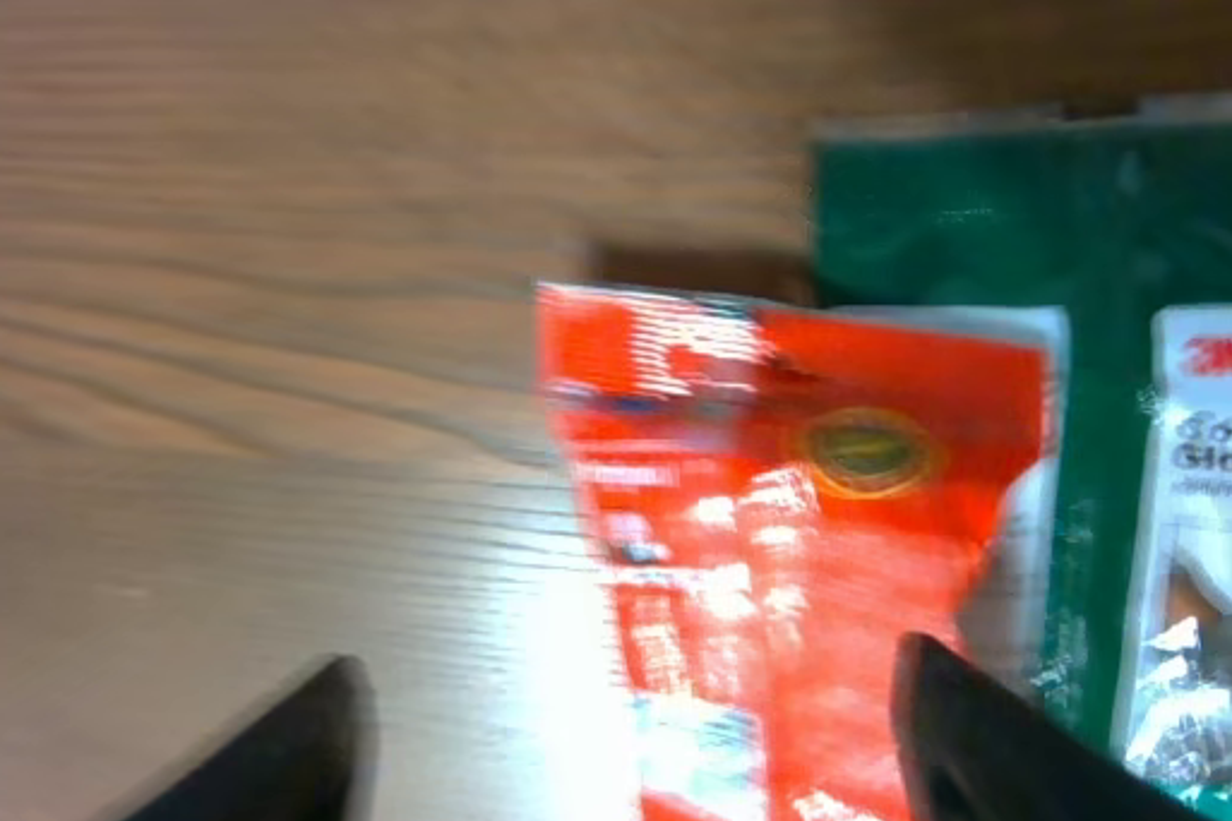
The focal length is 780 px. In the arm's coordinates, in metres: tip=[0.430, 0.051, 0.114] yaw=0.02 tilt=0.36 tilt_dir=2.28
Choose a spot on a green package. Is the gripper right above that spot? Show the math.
Green package: at (1103, 430)
Going straight down, the gripper lands at: (701, 526)
Gap right in the picture ~ 0.087 m
Gap up in the picture ~ 0.021 m
Picture right, in the arm's axes = (cos(yaw), sin(yaw)) = (cos(0.02), sin(0.02)) = (1.000, 0.020)
Picture up, in the arm's axes = (-sin(yaw), cos(yaw)) = (-0.020, 1.000)
Move = gap right * picture right + gap up * picture up = 0.087 * (1.000, 0.020) + 0.021 * (-0.020, 1.000) = (0.087, 0.023) m
New position = tip + move = (0.430, 0.051) + (0.087, 0.023) = (0.517, 0.074) m
Length of the move = sqrt(0.087**2 + 0.023**2) = 0.090 m
Lined up (within 0.02 m)? 0.090 >= 0.02, so no
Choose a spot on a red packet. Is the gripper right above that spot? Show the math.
Red packet: at (788, 526)
Going straight down, the gripper lands at: (701, 526)
Gap right in the picture ~ 0.019 m
Gap up in the picture ~ 0.003 m
Picture right, in the arm's axes = (cos(yaw), sin(yaw)) = (cos(0.02), sin(0.02)) = (1.000, 0.020)
Picture up, in the arm's axes = (-sin(yaw), cos(yaw)) = (-0.020, 1.000)
Move = gap right * picture right + gap up * picture up = 0.019 * (1.000, 0.020) + 0.003 * (-0.020, 1.000) = (0.019, 0.003) m
New position = tip + move = (0.430, 0.051) + (0.019, 0.003) = (0.449, 0.054) m
Length of the move = sqrt(0.019**2 + 0.003**2) = 0.019 m
Lined up (within 0.02 m)? 0.019 < 0.02, so yes
